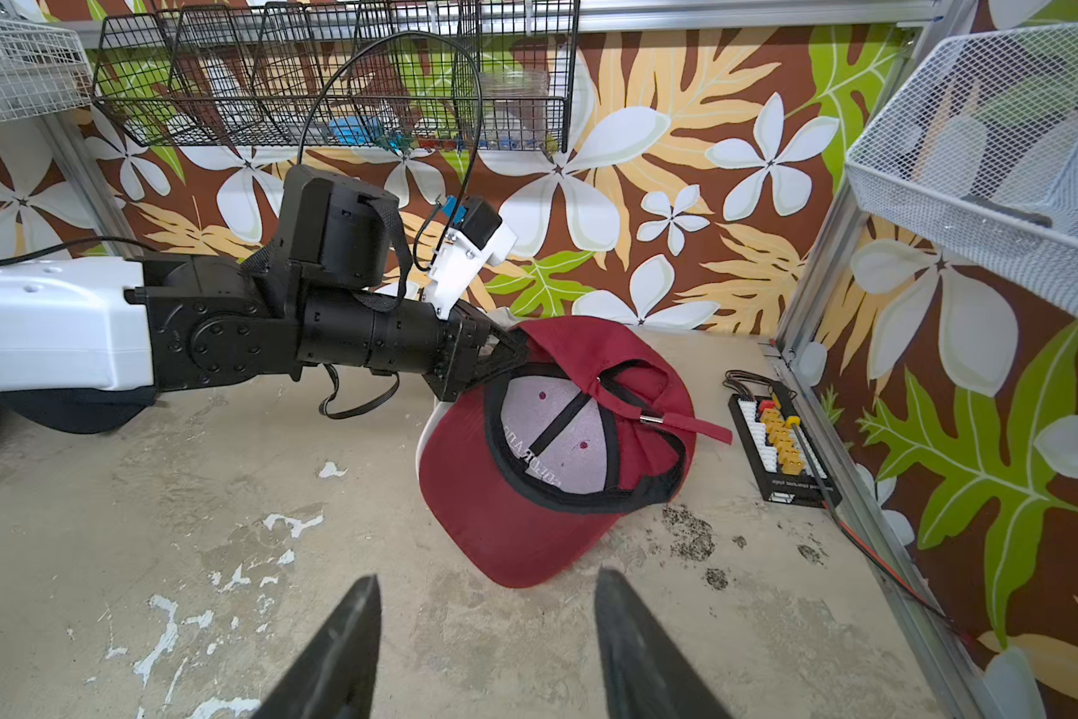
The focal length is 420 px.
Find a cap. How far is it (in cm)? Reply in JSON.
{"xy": [564, 444], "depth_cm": 46.4}
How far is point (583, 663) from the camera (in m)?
0.33
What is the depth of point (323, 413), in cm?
54.4
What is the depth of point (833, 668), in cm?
32.3
